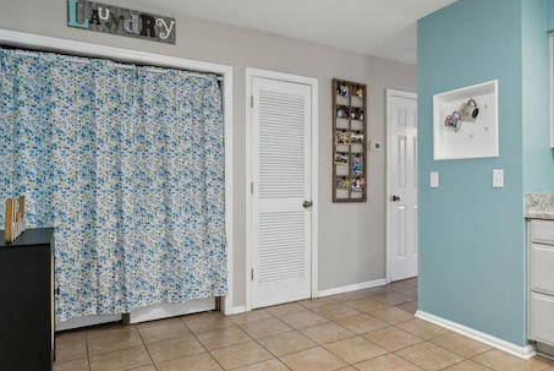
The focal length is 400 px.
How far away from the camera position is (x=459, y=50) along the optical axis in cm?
290

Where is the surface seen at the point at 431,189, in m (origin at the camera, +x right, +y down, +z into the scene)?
(1.27, 0.03, 3.16)

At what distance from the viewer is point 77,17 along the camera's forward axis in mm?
3025

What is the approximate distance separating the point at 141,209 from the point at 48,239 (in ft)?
3.76

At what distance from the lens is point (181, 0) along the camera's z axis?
312cm

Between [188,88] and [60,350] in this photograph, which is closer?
[60,350]

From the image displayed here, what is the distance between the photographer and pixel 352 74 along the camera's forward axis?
13.6ft

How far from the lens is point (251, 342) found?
2.94 meters

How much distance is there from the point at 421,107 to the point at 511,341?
1.87m

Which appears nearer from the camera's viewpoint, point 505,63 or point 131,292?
point 505,63

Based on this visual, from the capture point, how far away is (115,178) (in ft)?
10.6

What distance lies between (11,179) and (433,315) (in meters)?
3.27

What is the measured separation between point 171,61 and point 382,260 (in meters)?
2.92

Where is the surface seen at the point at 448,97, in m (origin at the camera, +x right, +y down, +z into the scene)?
(1.36, -0.70, 3.05)

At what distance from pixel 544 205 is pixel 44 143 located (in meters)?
3.53

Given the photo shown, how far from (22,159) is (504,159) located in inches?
130

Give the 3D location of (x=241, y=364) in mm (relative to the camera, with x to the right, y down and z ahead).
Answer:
(-216, 1131, 2581)

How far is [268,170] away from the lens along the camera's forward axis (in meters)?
3.73

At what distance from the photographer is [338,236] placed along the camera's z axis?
4.08m

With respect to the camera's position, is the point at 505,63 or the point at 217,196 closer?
the point at 505,63

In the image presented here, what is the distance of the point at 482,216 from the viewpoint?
274cm
